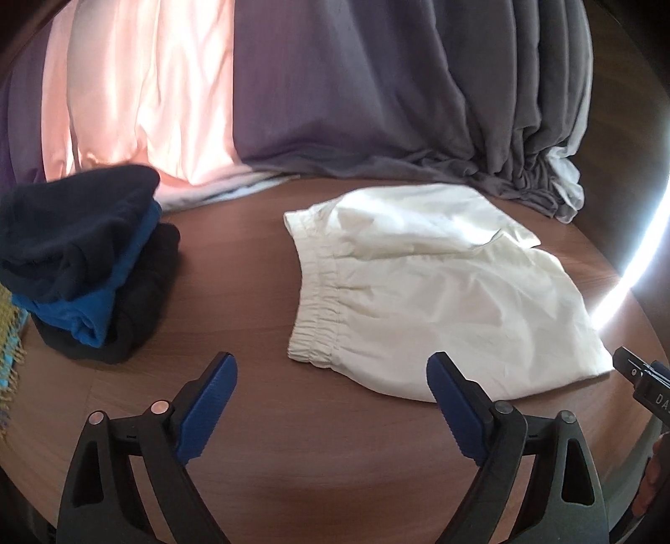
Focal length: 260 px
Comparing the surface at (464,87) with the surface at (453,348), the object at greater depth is the surface at (464,87).
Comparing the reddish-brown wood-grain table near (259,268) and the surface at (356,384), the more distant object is the reddish-brown wood-grain table near (259,268).
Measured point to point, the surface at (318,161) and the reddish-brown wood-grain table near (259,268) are 290 millimetres apart.
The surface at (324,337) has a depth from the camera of 209 millimetres.
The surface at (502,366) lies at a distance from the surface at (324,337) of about 164 millimetres.
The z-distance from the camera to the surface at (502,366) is 185 millimetres.
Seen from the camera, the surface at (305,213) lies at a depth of 345 millimetres.
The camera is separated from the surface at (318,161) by 468 millimetres.
